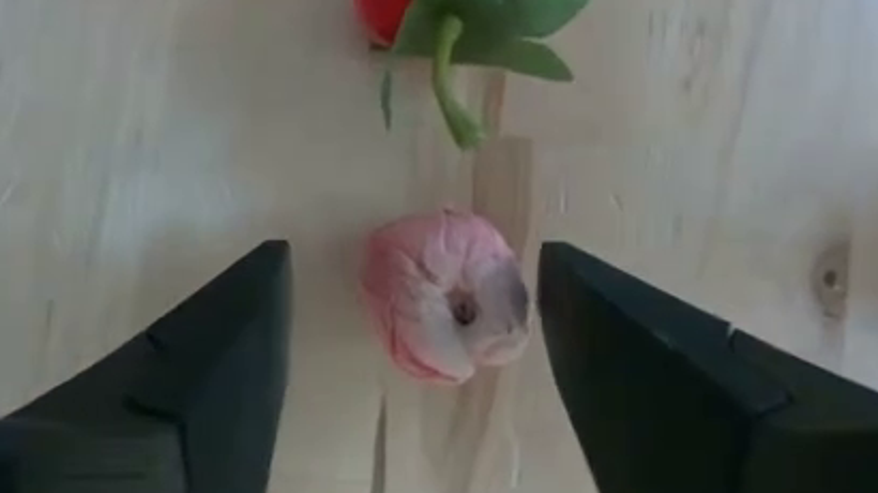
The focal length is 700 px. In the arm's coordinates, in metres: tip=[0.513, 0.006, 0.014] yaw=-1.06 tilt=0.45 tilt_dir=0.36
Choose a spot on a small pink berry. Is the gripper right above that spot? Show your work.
Small pink berry: at (446, 296)
Spot straight below the gripper: (437, 274)
Offset right in the picture: about 0.001 m
Offset up in the picture: about -0.003 m
Picture right, in the arm's axes = (cos(yaw), sin(yaw)) = (cos(-1.06), sin(-1.06)) = (0.489, -0.872)
Picture up, in the arm's axes = (-sin(yaw), cos(yaw)) = (0.872, 0.489)
Move = offset right * picture right + offset up * picture up = 0.001 * (0.489, -0.872) + (-0.003) * (0.872, 0.489) = (-0.002, -0.002) m
Goal = tip + move = (0.513, 0.006) + (-0.002, -0.002) = (0.511, 0.004) m
Distance to move = sqrt((-0.002)^2 + (-0.002)^2) = 0.003 m
Lined up (within 0.02 m)? 0.003 < 0.02, so yes
